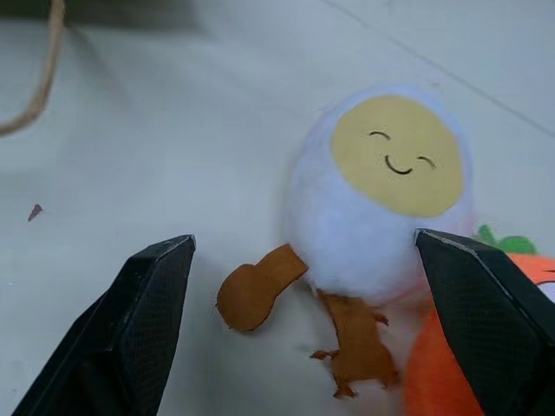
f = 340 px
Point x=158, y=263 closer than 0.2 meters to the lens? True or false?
True.
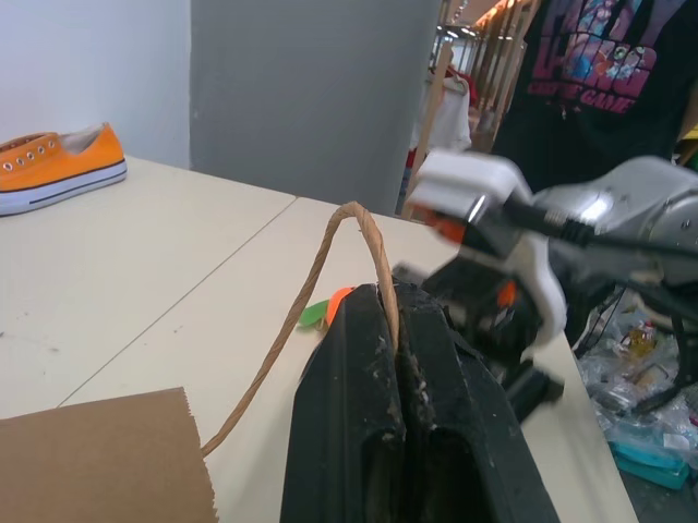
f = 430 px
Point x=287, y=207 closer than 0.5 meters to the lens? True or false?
False.
